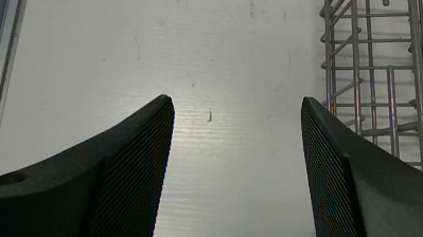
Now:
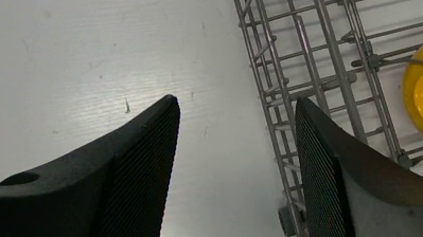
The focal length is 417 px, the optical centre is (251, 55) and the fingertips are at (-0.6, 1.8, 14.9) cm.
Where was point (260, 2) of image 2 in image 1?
[355, 50]
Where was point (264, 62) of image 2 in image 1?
[335, 104]
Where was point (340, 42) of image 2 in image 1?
[406, 105]
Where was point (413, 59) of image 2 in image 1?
out of view
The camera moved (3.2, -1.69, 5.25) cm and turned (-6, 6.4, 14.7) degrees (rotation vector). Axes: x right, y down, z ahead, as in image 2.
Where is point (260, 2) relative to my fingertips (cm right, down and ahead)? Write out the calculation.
Match in image 1: (355, 50)
Lens distortion: small
With the camera's turn undone = (355, 50) rotated by (6, -6.4, -14.7) degrees = (298, -13)
Parallax in x = 298 - 260 = 38 px
Pixels from centre = 298 - 251 = 47 px
Depth = (focal length * move right - pixels from centre * move ahead) / parallax = (417 * 3.2 - 47 * 5.25) / 38 = (1334.4 - 246.75) / 38 = 1087.65 / 38 = 28.6 cm
Right of the camera = (x - centre x) * depth / focal length = (260 - 251) * 28.6 / 417 = 0.6 cm
Down from the camera = (y - centre y) * depth / focal length = (2 - 55) * 28.6 / 417 = -3.6 cm
Offset = (right, down, depth) - fingertips = (0.6, -3.6, 28.6) - (-0.6, 1.8, 14.9) = (1.2, -5.4, 13.7) cm
Between the fingers? no
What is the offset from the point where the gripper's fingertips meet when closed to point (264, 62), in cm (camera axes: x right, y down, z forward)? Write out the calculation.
Match in image 1: (335, 104)
Lens distortion: small
With the camera's turn undone = (335, 104) rotated by (6, -6.4, -14.7) degrees = (292, 44)
Parallax in x = 292 - 264 = 28 px
Pixels from centre = 292 - 251 = 41 px
Depth = (focal length * move right - pixels from centre * move ahead) / parallax = (417 * 3.2 - 41 * 5.25) / 28 = (1334.4 - 215.25) / 28 = 1119.15 / 28 = 40.0 cm
Right of the camera = (x - centre x) * depth / focal length = (264 - 251) * 40.0 / 417 = 1.2 cm
Down from the camera = (y - centre y) * depth / focal length = (62 - 55) * 40.0 / 417 = 0.7 cm
Offset = (right, down, depth) - fingertips = (1.2, 0.7, 40.0) - (-0.6, 1.8, 14.9) = (1.8, -1.1, 25.1) cm
Between the fingers? no
